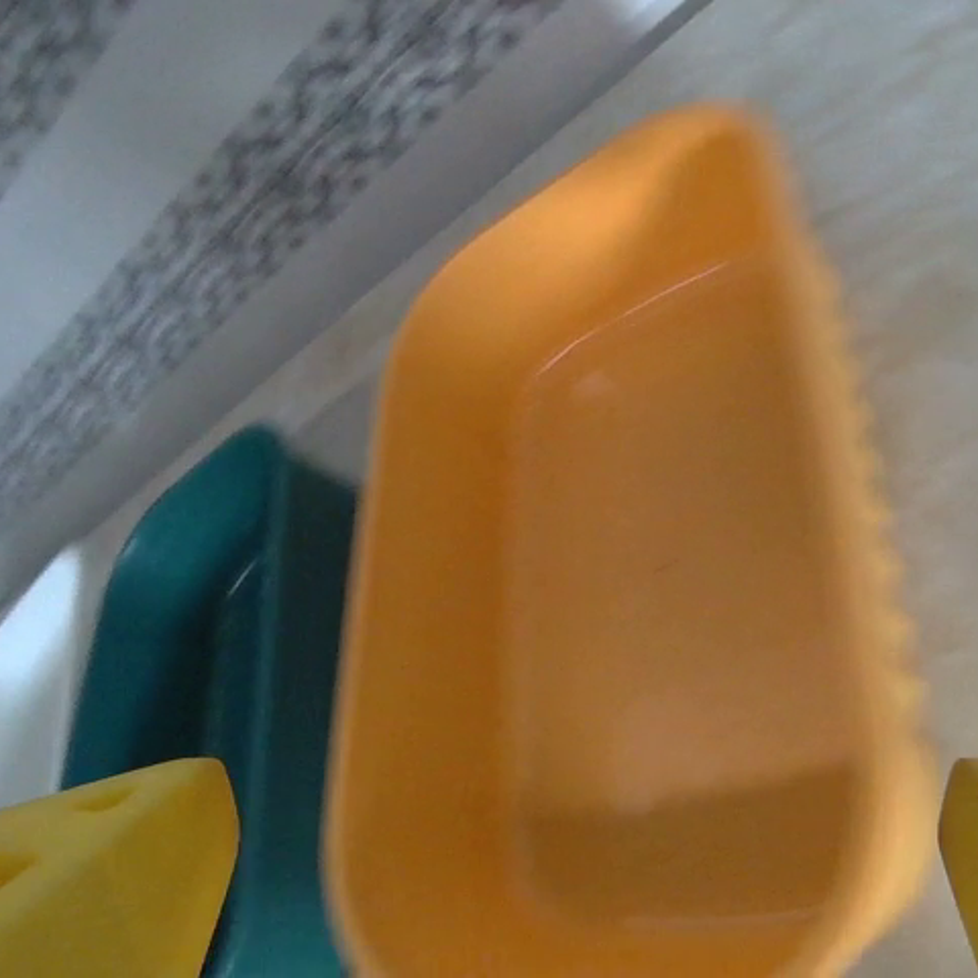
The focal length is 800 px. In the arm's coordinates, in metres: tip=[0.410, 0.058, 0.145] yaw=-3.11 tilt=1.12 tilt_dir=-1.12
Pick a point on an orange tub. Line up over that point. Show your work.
Orange tub: pixel (628, 612)
Where the gripper would land: (959, 868)
Error right in the picture ≈ -0.086 m
Error up in the picture ≈ 0.082 m
Picture right, in the arm's axes = (cos(yaw), sin(yaw)) = (cos(-3.11), sin(-3.11)) = (-1.000, -0.032)
Picture up, in the arm's axes = (-sin(yaw), cos(yaw)) = (0.032, -1.000)
Move = error right × picture right + error up × picture up = -0.086 × (-1.000, -0.032) + 0.082 × (0.032, -1.000) = (0.089, -0.079) m
New position = tip + move = (0.410, 0.058) + (0.089, -0.079) = (0.499, -0.021) m
Length of the move = √(0.089² + (-0.079)²) = 0.119 m
Lined up before the move (within 0.02 m)? 0.119 ≥ 0.02, so no
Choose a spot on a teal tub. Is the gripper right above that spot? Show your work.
Teal tub: pixel (186, 650)
Where the gripper would land: (959, 868)
Error right in the picture ≈ -0.339 m
Error up in the picture ≈ 0.117 m
Picture right, in the arm's axes = (cos(yaw), sin(yaw)) = (cos(-3.11), sin(-3.11)) = (-1.000, -0.032)
Picture up, in the arm's axes = (-sin(yaw), cos(yaw)) = (0.032, -1.000)
Move = error right × picture right + error up × picture up = -0.339 × (-1.000, -0.032) + 0.117 × (0.032, -1.000) = (0.343, -0.106) m
New position = tip + move = (0.410, 0.058) + (0.343, -0.106) = (0.753, -0.048) m
Length of the move = √(0.343² + (-0.106)²) = 0.359 m
Lined up (within 0.02 m)? 0.359 ≥ 0.02, so no
